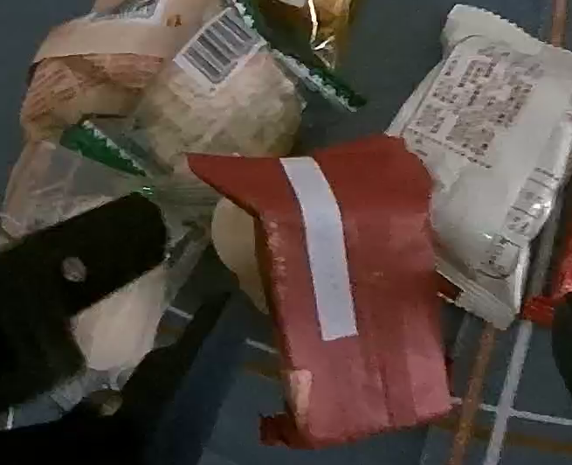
(1) closer one? point (459, 221) / point (143, 101)
Solution: Point (459, 221) is closest.
(2) What distance separates the dark red packet at (354, 281) from point (396, 4) in centimeters?
Solution: Just about 11.4cm.
(3) Estimate how far from the lens the dark red packet at (354, 281) is. (in centimeters)
Solution: That's 11.8cm.
(4) What distance separates point (505, 338) from point (143, 101) in centimeters?
Solution: Straight line: 13.1cm.
(5) For the log: distance between point (459, 221) and point (37, 247) in centimeters?
Solution: Around 10.2cm, point to point.
(6) Is point (396, 4) in excess of 8.7cm from the lens? Write 1 for yes and 0 for no.
Solution: 1
